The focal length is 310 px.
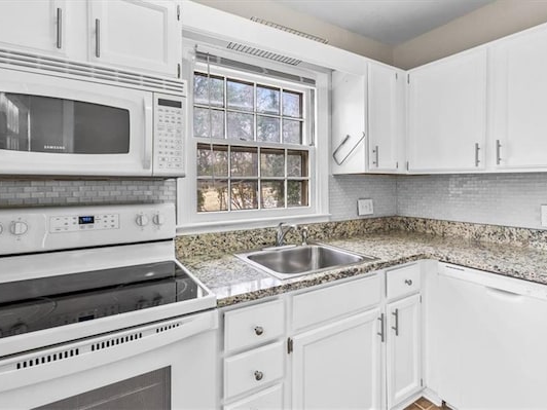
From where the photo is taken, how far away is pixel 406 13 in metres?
2.18

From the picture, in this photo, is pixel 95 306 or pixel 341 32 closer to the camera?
pixel 95 306

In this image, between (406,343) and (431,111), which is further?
(431,111)

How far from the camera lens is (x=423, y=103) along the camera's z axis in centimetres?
216

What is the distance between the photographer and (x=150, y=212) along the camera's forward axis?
143 cm

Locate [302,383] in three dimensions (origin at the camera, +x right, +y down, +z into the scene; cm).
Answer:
(13, 77, 133)

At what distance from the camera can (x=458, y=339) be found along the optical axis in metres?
1.66

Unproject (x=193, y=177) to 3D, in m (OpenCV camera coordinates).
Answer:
(-0.45, -0.16, 1.74)

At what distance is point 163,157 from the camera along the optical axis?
125 centimetres

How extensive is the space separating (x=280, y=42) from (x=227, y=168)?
2.53 ft

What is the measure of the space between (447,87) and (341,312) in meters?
1.61

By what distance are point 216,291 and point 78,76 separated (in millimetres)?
930

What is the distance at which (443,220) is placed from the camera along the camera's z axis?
238 cm

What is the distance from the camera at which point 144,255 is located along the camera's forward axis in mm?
1424

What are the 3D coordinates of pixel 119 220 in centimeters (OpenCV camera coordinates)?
(-69, 7, 137)

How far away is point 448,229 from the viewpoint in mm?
2341

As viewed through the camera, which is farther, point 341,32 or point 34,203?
point 341,32

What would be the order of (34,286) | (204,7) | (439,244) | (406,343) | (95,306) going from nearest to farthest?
(95,306), (34,286), (204,7), (406,343), (439,244)

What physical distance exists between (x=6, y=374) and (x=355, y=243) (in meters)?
1.81

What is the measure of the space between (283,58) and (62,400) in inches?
71.9

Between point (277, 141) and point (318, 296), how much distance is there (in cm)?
115

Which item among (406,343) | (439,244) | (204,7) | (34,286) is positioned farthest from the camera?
(439,244)

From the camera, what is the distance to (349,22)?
2.28 metres
